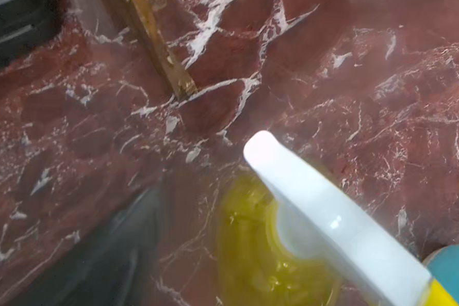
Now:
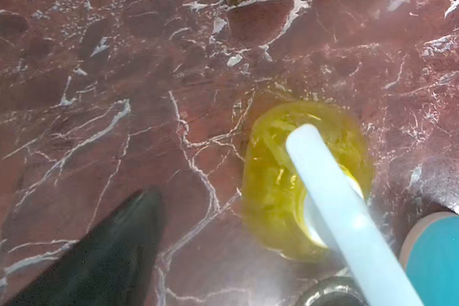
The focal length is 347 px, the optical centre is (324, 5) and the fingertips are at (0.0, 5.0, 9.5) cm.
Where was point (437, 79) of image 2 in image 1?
[395, 117]
